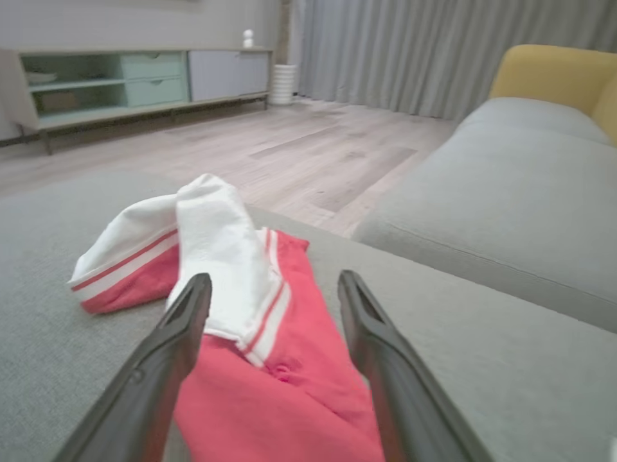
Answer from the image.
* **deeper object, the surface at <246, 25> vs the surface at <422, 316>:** the surface at <246, 25>
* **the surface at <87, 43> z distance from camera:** 6.0 feet
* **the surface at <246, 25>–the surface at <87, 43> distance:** 4.8 feet
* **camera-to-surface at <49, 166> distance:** 4.7 feet
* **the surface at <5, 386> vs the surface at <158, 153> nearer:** the surface at <5, 386>
